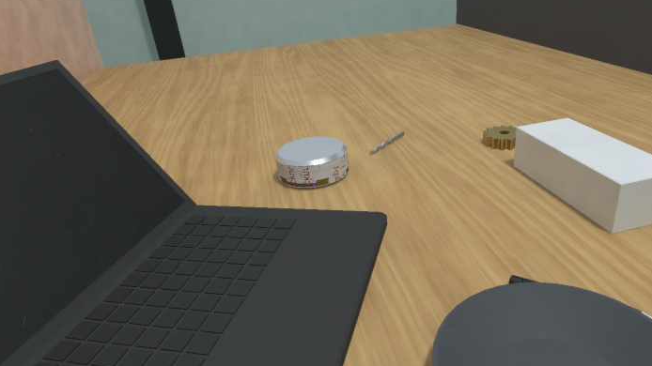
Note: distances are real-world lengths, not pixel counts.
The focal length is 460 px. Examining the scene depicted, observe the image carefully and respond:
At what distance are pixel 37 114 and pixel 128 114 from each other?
1.700 feet

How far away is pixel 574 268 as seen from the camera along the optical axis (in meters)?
0.347

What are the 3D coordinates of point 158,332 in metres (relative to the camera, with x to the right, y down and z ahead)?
(-0.114, 0.103, 0.326)

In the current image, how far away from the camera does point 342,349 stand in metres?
0.292

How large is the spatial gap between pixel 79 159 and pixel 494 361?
14.90 inches

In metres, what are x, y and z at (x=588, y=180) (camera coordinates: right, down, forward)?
(0.235, -0.002, 0.398)

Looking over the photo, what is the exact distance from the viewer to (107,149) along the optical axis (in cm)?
45.4

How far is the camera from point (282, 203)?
1.660 ft

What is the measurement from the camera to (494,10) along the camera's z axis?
1287 mm

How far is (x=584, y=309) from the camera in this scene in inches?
11.23

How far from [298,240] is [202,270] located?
0.083 metres

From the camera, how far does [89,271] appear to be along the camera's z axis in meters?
0.380

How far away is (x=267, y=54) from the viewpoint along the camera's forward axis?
4.463 ft

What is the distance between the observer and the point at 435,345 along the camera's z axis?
0.875 feet

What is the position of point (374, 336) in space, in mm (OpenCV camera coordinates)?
(33, 105, 312)
